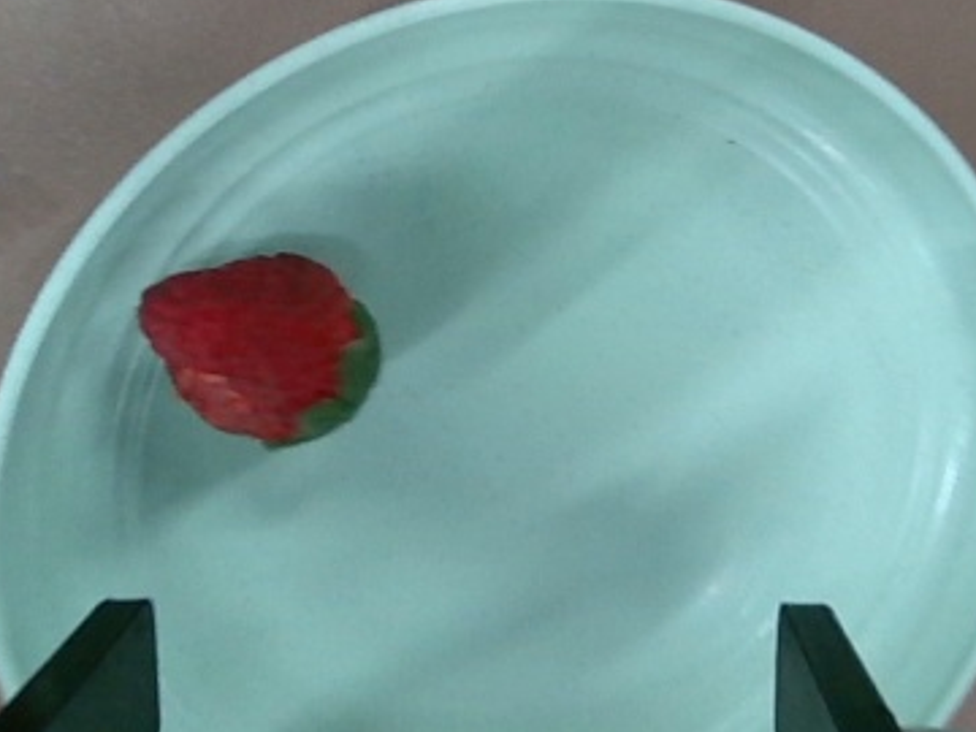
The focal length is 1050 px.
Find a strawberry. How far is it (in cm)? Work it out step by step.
Pixel: (267, 345)
Opposite edges: (181, 392), (351, 296)
Size in pixels = sqrt((351 - 181)^2 + (392 - 296)^2) = 195 px
Real size ≈ 3.2 cm
Distance = focal length * real size / size in pixels = 1050 * 3.2 / 195 = 17.2 cm
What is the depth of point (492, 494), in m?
0.212
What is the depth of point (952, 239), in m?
0.204
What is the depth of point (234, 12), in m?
0.187
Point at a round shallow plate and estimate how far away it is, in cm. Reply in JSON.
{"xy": [695, 291], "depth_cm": 21.2}
